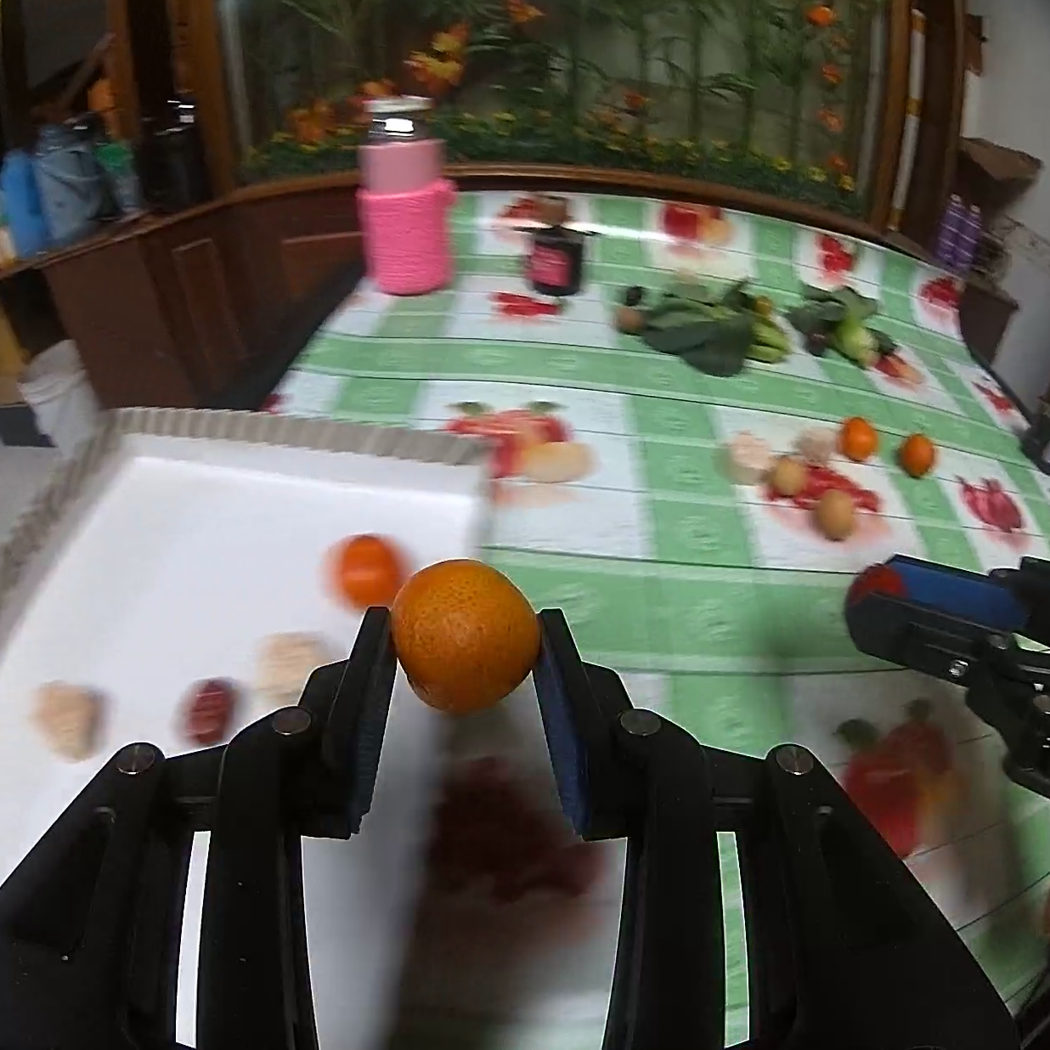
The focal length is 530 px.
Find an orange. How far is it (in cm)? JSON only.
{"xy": [465, 634], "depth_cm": 10.0}
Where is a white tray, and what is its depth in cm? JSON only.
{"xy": [182, 541], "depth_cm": 23.7}
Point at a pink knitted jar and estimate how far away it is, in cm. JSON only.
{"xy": [404, 227], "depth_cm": 40.7}
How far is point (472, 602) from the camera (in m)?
0.104
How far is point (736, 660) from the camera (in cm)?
19.7
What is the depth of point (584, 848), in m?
0.149
